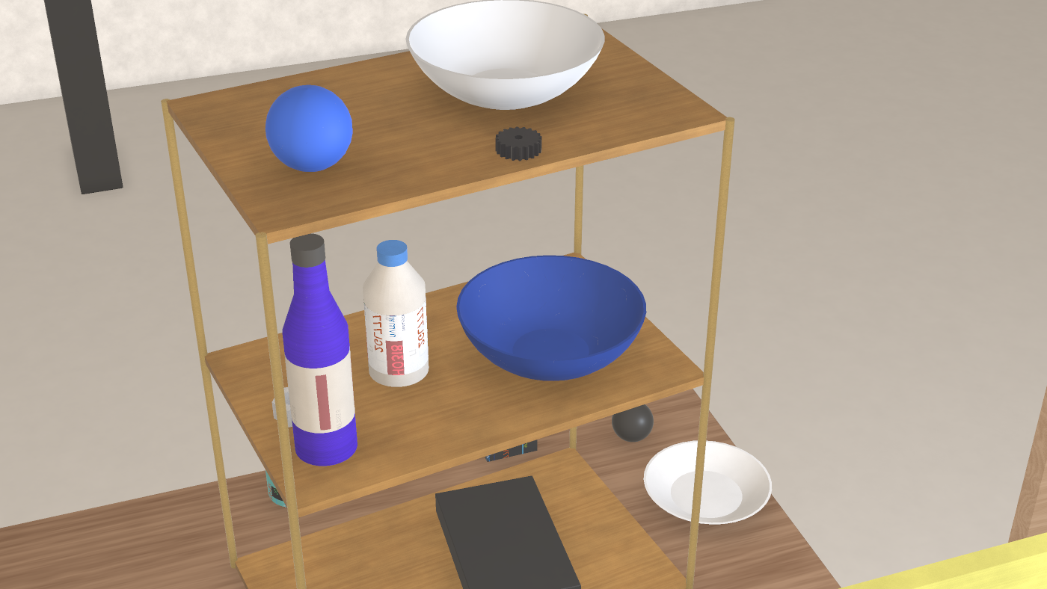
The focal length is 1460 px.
Say the depth of point [158, 463].
Options: 705 cm | 325 cm
=> 325 cm
Please tell me the depth of the gear @ [518, 143] as seen from the camera.
Options: 128 cm | 256 cm
=> 128 cm
I need to know which is nearer the camera, the ball @ [633, 424] or the bottle @ [395, 318].
Options: the ball | the bottle
=> the bottle
How far is the bowl @ [505, 51] from me, looking through this camera?
Options: 55 cm | 144 cm | 89 cm
=> 144 cm
